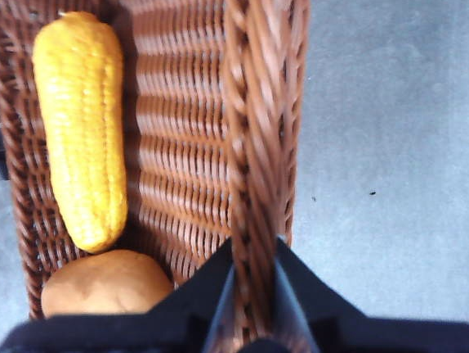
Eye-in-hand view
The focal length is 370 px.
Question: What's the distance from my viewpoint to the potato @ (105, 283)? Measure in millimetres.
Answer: Roughly 192 mm.

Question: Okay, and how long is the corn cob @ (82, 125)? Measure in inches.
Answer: 5.1 in, roughly.

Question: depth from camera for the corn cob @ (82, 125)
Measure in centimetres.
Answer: I'd say 19.4 cm.

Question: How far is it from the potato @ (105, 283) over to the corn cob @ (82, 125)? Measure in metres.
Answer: Roughly 0.083 m in a straight line.

